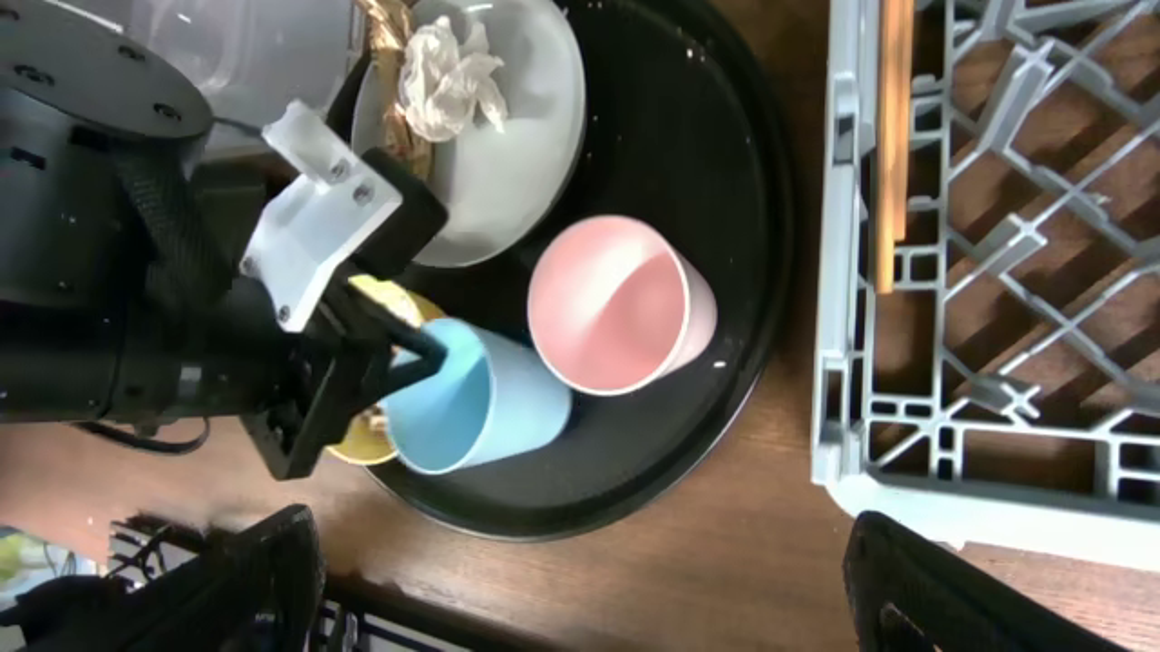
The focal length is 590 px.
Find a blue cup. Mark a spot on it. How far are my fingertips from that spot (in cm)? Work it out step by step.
Where the fingertips would meet: pixel (573, 540), depth ≈ 9.5 cm
Blue cup: pixel (493, 370), depth ≈ 29.1 cm
Ahead = object depth - fingertip depth = 29.1 - 9.5 = 19.6 cm
Right of the fingertips ≈ -4.0 cm
Down from the fingertips ≈ -1.2 cm
Total distance = √(ahead² + right² + down²) = √(19.6² + (-4.0)² + (-1.2)²) = 20.0 cm
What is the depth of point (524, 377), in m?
0.313
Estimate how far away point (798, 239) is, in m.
0.300
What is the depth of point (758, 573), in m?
0.306
